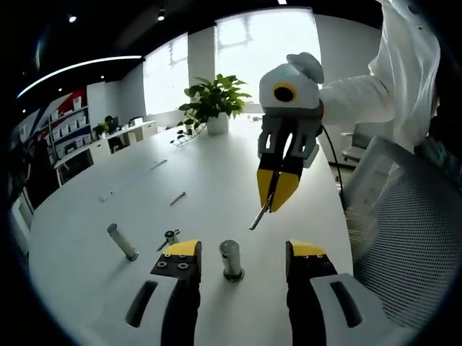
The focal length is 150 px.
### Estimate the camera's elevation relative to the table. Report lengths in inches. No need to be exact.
Roughly 7 inches

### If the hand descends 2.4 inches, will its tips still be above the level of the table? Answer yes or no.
Yes

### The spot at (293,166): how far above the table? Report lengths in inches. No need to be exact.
Roughly 5 inches

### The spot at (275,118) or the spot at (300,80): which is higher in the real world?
The spot at (300,80)

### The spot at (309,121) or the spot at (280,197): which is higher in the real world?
The spot at (309,121)

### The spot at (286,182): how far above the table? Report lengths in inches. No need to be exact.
Roughly 4 inches

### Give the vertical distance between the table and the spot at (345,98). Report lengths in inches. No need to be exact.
Roughly 8 inches

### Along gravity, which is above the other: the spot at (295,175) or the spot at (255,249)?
The spot at (295,175)

